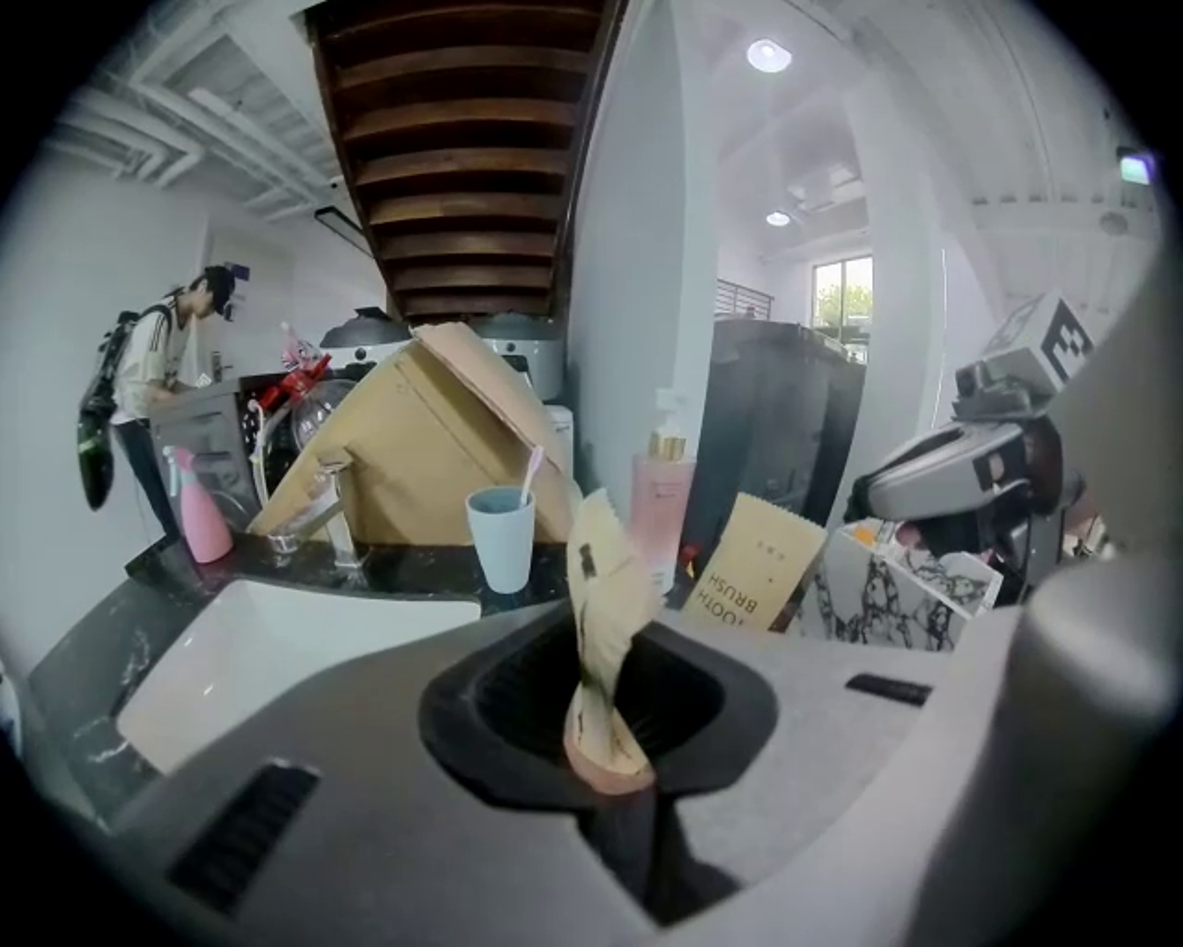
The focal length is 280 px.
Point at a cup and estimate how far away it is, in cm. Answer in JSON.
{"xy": [503, 528], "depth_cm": 29.8}
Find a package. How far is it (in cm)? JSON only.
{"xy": [440, 422], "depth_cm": 32.4}
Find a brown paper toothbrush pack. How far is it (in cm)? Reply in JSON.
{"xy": [769, 548], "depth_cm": 12.1}
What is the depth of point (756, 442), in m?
0.789
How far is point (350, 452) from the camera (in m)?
0.325
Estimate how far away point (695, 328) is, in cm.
59.8
